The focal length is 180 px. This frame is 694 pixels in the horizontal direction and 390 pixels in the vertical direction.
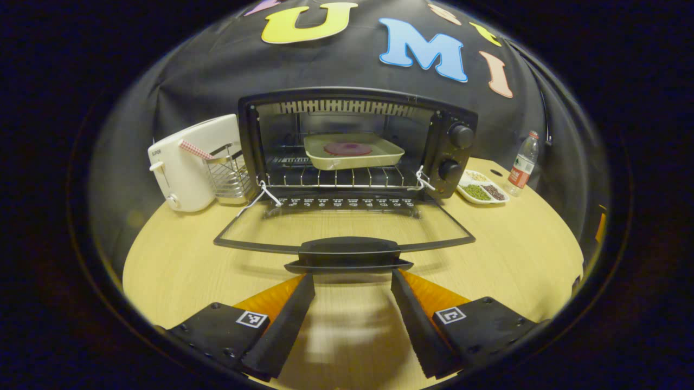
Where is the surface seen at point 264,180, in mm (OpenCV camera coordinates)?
(-139, -35, 267)

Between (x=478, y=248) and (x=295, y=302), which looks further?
(x=478, y=248)

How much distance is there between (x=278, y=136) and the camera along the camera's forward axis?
12.52 inches

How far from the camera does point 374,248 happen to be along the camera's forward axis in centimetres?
14.0

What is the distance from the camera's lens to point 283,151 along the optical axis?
0.367 meters

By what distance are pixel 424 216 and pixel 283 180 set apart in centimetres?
25.3

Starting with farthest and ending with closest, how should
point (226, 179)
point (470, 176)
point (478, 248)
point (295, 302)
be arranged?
point (470, 176)
point (226, 179)
point (478, 248)
point (295, 302)

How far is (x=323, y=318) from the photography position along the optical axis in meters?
0.138

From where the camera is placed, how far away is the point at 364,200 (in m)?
0.282

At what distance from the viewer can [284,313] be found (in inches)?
3.01

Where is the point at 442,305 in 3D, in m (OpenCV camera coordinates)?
(0.058, 0.074, 0.074)

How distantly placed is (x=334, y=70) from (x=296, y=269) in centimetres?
57.6

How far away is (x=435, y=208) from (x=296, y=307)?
11.44 inches

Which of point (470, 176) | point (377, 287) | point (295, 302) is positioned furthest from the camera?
point (470, 176)

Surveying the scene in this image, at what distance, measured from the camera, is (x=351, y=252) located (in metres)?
0.135

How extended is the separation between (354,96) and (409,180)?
17.6 cm

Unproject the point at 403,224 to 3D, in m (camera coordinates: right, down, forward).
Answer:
(0.090, 0.047, 0.261)

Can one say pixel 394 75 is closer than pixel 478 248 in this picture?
No

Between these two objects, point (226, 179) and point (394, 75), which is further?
point (394, 75)

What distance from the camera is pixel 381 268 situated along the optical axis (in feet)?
0.452

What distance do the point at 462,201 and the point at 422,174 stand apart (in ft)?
0.484

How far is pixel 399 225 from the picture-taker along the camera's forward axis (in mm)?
261

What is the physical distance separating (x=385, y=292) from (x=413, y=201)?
0.616 feet
